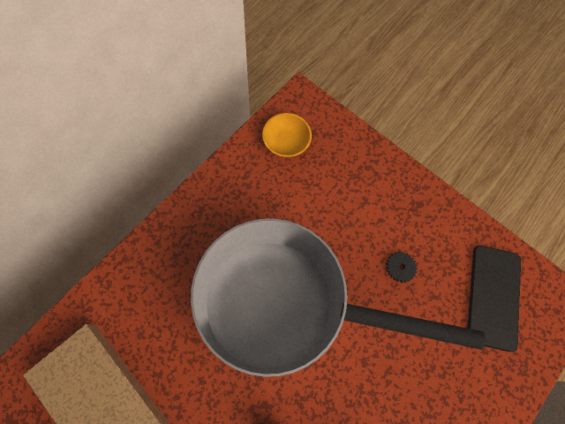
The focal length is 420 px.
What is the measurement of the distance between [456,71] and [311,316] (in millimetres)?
1292

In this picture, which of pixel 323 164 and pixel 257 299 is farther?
pixel 323 164

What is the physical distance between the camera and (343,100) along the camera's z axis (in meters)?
1.492

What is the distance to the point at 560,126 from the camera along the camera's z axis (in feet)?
4.903

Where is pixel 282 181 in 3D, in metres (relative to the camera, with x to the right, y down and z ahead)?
(0.001, -0.052, 0.709)

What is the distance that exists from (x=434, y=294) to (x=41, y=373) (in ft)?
1.904

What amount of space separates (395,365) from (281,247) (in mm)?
246

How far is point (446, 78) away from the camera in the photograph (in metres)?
1.541

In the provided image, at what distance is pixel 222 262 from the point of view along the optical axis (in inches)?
25.39

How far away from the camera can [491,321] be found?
25.20 inches

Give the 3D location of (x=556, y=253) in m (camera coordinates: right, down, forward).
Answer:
(0.881, 0.135, 1.340)

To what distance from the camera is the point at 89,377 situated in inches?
22.17

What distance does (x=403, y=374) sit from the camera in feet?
2.028

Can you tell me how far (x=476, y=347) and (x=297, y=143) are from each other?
41.8 centimetres

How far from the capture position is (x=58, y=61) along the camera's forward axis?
1.739ft

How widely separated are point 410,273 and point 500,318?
151 millimetres

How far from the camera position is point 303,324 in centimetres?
63.1

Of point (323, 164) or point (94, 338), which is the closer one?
point (94, 338)

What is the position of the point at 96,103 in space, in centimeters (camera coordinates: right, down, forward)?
(-28.2, -16.4, 63.4)

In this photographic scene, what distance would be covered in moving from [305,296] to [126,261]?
28.5 centimetres

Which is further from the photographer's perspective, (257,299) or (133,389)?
(257,299)
